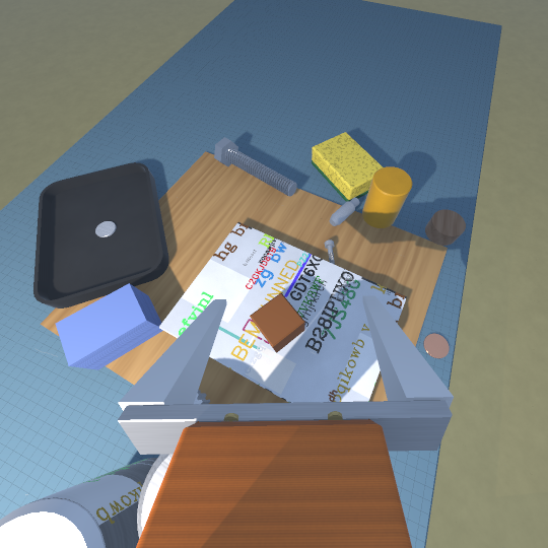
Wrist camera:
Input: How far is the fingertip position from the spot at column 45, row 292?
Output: Approximately 30.5 cm.
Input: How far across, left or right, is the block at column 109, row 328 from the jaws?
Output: 17.3 cm to the left.
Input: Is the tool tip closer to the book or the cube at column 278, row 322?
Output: The cube.
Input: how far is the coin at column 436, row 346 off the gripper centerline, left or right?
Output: 14.2 cm to the right.
